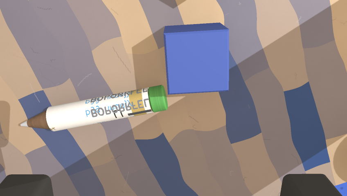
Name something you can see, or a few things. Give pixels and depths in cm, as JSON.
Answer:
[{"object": "marker", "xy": [101, 109], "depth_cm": 20.4}, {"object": "cube", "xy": [196, 58], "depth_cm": 17.2}]

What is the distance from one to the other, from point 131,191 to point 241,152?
0.318ft

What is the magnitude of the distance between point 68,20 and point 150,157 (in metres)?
0.119

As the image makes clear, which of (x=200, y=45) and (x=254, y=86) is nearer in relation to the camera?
(x=200, y=45)

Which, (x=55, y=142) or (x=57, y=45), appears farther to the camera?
(x=55, y=142)

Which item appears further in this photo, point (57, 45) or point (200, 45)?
point (57, 45)

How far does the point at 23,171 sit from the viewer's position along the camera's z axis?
0.795ft

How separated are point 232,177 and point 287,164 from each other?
0.149 ft

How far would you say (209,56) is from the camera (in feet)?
0.564

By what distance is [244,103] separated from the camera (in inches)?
8.74

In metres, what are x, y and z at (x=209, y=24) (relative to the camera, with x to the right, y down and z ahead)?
(0.023, -0.049, 0.197)

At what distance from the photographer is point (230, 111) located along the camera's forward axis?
0.224m

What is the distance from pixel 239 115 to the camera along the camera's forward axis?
0.740 feet

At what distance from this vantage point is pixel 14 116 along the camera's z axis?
0.739 ft

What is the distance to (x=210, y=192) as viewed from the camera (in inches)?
9.83

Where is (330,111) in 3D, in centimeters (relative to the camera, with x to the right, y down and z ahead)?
(11.9, 1.1, 22.5)

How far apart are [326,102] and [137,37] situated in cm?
14.7

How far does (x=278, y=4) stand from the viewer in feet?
0.648
